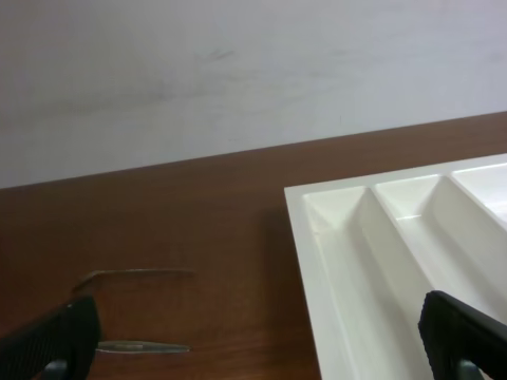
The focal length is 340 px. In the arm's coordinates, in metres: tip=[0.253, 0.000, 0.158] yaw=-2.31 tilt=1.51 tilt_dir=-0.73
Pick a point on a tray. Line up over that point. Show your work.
Tray: at (475, 228)
Spot straight below the gripper: below the image
Error right in the image ≈ 0.187 m
Error up in the image ≈ 0.206 m
Image right, in the arm's axes = (cos(yaw), sin(yaw)) = (cos(-2.31), sin(-2.31)) = (-0.674, -0.739)
Image up, in the arm's axes = (-sin(yaw), cos(yaw)) = (0.739, -0.674)
Move = error right · image right + error up · image up = 0.187 · (-0.674, -0.739) + 0.206 · (0.739, -0.674) = (0.026, -0.277) m
Goal = tip + move = (0.253, 0.000) + (0.026, -0.277) = (0.279, -0.277) m
Distance to move = √(0.026² + (-0.277)²) = 0.278 m
Lined up already (within 0.02 m)? 0.278 ≥ 0.02, so no
